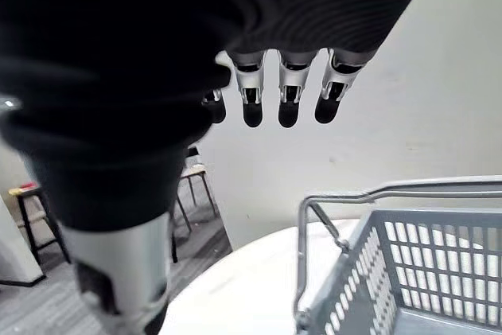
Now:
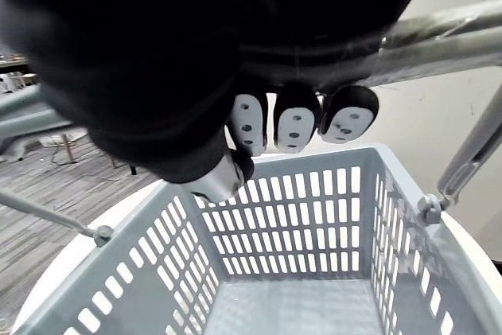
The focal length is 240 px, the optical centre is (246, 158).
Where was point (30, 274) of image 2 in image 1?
out of view
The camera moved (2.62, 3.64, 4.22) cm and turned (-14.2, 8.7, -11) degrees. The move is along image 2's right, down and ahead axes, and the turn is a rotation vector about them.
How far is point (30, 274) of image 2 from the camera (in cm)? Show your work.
Match in image 1: out of view, so can't triangulate
Depth by eye ≈ 124.0 cm
